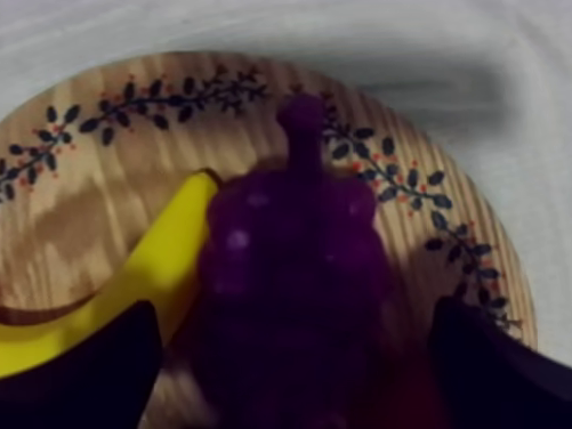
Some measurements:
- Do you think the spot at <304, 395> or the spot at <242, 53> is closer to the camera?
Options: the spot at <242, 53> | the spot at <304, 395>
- the spot at <304, 395>
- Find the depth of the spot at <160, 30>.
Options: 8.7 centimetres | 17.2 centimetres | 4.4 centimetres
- 17.2 centimetres
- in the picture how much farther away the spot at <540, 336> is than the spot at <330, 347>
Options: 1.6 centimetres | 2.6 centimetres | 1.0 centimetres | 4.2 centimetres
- 4.2 centimetres
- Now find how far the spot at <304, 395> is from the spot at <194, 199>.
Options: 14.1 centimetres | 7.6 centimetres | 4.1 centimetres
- 7.6 centimetres
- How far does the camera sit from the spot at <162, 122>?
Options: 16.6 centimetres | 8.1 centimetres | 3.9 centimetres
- 16.6 centimetres
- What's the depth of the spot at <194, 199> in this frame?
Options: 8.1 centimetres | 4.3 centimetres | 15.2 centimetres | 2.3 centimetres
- 15.2 centimetres
